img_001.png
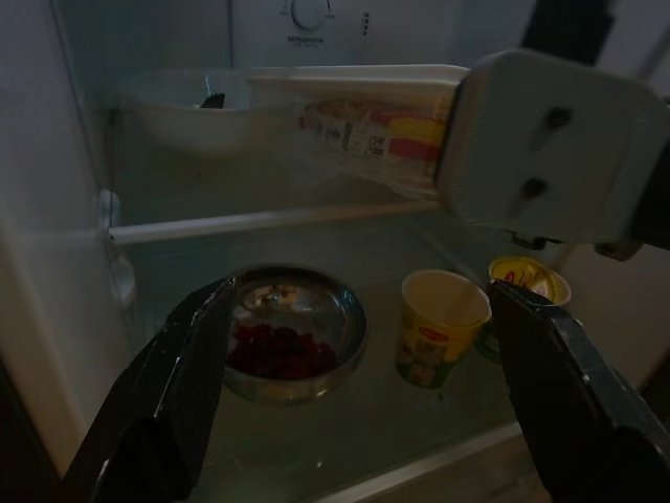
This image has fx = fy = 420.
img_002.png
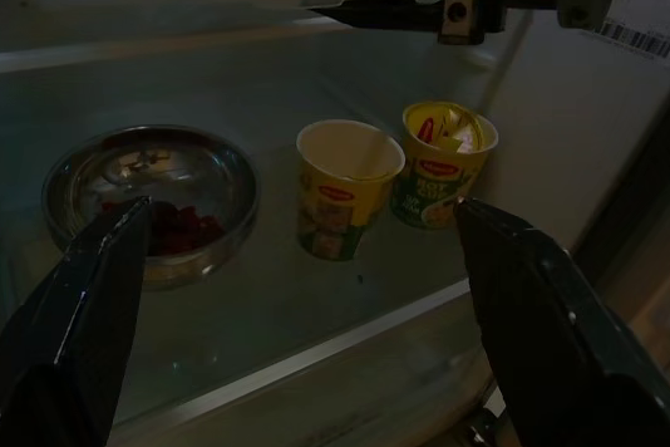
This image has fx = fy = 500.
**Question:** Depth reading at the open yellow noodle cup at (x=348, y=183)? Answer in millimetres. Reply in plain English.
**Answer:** It's roughly 375 mm from the lens.

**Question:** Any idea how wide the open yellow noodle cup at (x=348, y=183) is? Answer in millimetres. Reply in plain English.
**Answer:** Approximately 71 mm.

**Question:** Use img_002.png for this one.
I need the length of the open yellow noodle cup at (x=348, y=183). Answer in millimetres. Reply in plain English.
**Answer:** It measures roughly 119 mm.

